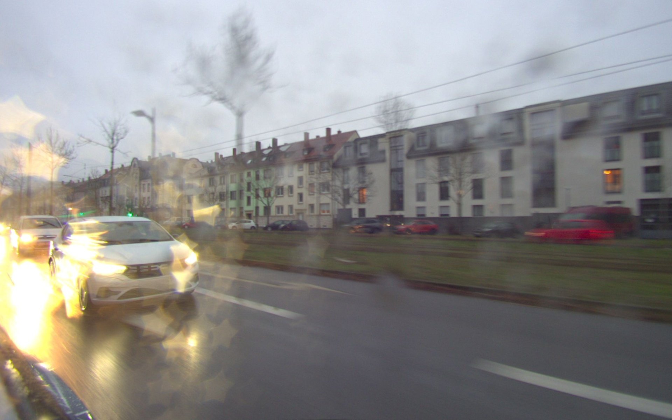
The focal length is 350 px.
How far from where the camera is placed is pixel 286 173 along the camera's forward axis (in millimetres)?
57535

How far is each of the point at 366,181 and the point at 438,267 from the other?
39.4 metres

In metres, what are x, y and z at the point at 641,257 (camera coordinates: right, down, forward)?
(9.81, 1.49, 11.02)

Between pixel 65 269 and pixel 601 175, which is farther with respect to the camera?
pixel 601 175

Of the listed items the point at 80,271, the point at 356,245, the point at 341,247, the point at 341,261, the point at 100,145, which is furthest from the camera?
the point at 100,145

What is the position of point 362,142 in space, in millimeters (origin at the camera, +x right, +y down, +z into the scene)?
(4418, -8969, 48559)

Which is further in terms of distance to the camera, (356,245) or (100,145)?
(100,145)

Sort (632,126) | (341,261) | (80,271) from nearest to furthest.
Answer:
(80,271), (341,261), (632,126)

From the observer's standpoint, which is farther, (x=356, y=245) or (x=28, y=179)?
(x=28, y=179)

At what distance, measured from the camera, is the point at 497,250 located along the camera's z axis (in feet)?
43.9

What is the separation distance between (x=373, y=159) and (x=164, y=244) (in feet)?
136

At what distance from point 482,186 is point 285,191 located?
101 feet

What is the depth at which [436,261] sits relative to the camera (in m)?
9.53

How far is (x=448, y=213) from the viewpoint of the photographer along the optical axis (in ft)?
133

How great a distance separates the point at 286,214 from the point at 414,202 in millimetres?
22767

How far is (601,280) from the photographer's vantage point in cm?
649

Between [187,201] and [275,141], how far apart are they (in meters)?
27.0

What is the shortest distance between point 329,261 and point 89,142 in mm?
18388

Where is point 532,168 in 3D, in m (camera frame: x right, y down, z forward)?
(20.26, -3.89, 35.06)

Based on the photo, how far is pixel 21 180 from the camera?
3758 cm

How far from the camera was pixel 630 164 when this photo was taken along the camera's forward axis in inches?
1189

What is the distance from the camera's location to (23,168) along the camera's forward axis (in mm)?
32963

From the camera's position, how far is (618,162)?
101 feet
